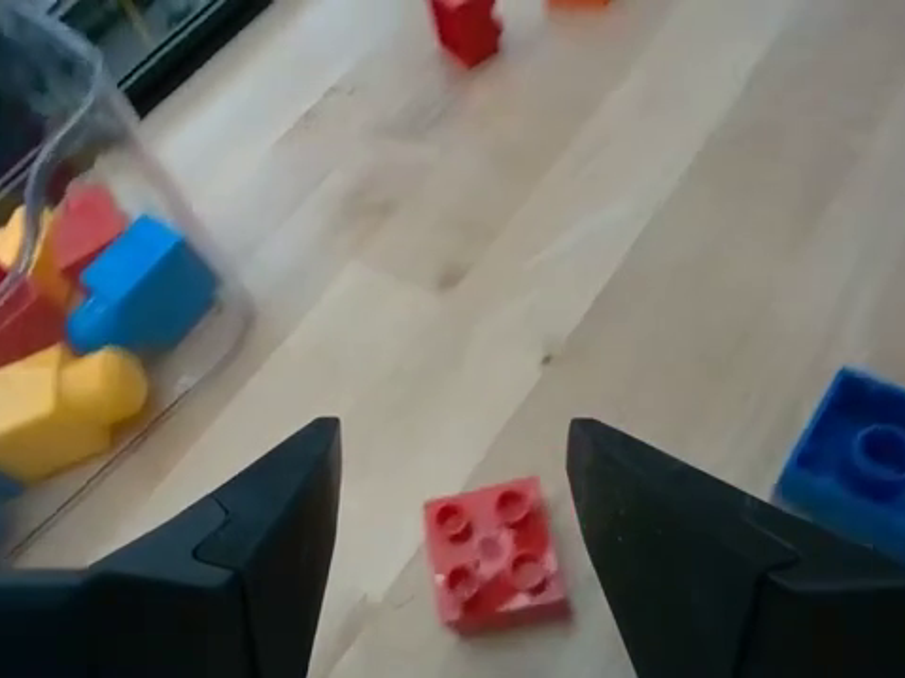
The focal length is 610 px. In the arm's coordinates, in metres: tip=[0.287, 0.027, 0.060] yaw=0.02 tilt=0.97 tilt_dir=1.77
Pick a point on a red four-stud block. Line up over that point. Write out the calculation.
Red four-stud block: pixel (494, 554)
Spot straight below the gripper: (492, 546)
Offset right in the picture ≈ 0.000 m
Offset up in the picture ≈ -0.002 m
Picture right, in the arm's axes = (cos(yaw), sin(yaw)) = (cos(0.02), sin(0.02)) = (1.000, 0.020)
Picture up, in the arm's axes = (-sin(yaw), cos(yaw)) = (-0.020, 1.000)
Move = offset right × picture right + offset up × picture up = 0.000 × (1.000, 0.020) + (-0.002) × (-0.020, 1.000) = (0.000, -0.002) m
Goal = tip + move = (0.287, 0.027) + (0.000, -0.002) = (0.287, 0.025) m
Length of the move = √(0.000² + (-0.002)²) = 0.002 m
Lined up before the move (within 0.02 m)? 0.002 < 0.02, so yes
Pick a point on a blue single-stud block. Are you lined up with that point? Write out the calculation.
Blue single-stud block: pixel (885, 459)
Spot straight below the gripper: (492, 546)
Offset right in the picture ≈ 0.093 m
Offset up in the picture ≈ 0.012 m
Picture right, in the arm's axes = (cos(yaw), sin(yaw)) = (cos(0.02), sin(0.02)) = (1.000, 0.020)
Picture up, in the arm's axes = (-sin(yaw), cos(yaw)) = (-0.020, 1.000)
Move = offset right × picture right + offset up × picture up = 0.093 × (1.000, 0.020) + 0.012 × (-0.020, 1.000) = (0.093, 0.014) m
Goal = tip + move = (0.287, 0.027) + (0.093, 0.014) = (0.380, 0.041) m
Length of the move = √(0.093² + 0.014²) = 0.094 m
Lined up (within 0.02 m)? 0.094 ≥ 0.02, so no
